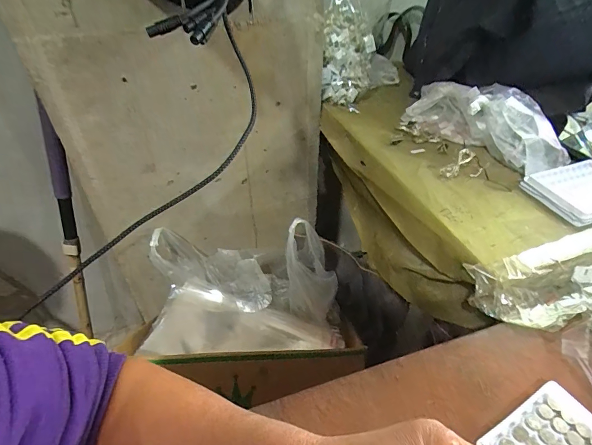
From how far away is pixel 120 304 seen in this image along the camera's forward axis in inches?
41.70

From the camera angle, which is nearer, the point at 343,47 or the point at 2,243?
the point at 343,47

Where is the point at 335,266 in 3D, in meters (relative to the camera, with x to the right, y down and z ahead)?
(0.098, 0.109, 0.880)

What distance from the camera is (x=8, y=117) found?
0.649m

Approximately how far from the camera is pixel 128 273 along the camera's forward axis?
76.5 centimetres

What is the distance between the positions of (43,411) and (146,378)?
69 mm

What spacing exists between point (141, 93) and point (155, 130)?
7.2 cm

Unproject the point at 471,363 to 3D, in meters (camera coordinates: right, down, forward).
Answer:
(0.170, 0.137, 0.344)

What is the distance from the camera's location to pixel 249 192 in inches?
30.08

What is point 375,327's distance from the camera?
787 millimetres

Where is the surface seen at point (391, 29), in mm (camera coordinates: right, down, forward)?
(261, -529, 969)

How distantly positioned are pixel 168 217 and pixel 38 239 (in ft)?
1.157

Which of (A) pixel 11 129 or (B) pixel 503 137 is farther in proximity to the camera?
(A) pixel 11 129

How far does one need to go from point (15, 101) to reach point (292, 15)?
1.751 feet

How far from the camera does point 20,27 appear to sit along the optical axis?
1.428 feet

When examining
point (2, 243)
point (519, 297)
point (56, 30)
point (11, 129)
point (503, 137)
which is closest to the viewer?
point (519, 297)

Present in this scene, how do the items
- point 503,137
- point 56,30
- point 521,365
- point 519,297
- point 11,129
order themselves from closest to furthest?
1. point 521,365
2. point 519,297
3. point 56,30
4. point 503,137
5. point 11,129

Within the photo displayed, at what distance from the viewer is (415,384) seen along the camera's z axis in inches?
13.00

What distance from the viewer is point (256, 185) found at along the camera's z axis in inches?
30.10

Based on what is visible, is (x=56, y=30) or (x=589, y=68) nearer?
(x=56, y=30)

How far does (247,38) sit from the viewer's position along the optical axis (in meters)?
0.577

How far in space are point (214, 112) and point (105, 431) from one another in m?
0.489

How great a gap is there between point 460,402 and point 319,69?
2.103 ft
